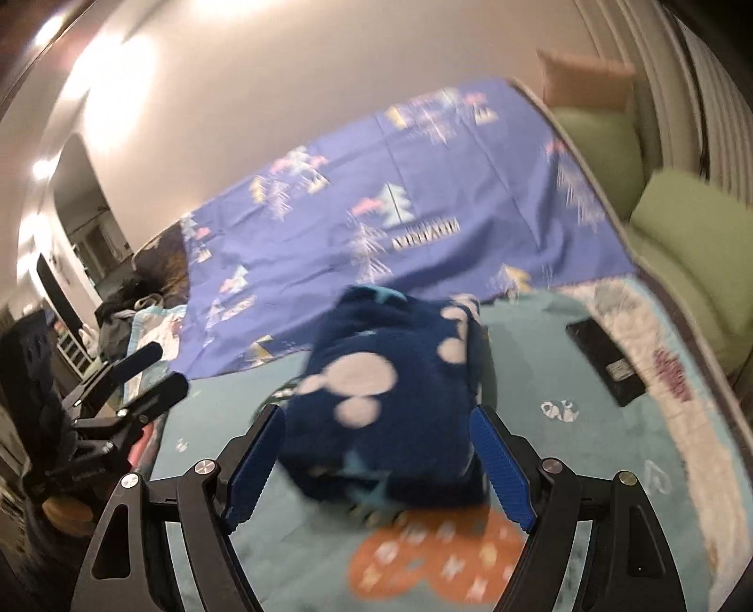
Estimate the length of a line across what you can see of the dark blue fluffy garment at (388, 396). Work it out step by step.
Physical span ≈ 16.7 cm
Edges: (290, 399), (476, 395)
Span in the image = sqrt((476 - 290)^2 + (399 - 395)^2) = 186 px
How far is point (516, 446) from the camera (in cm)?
8.5
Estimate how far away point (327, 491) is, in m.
0.233
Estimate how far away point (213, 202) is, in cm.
102.7
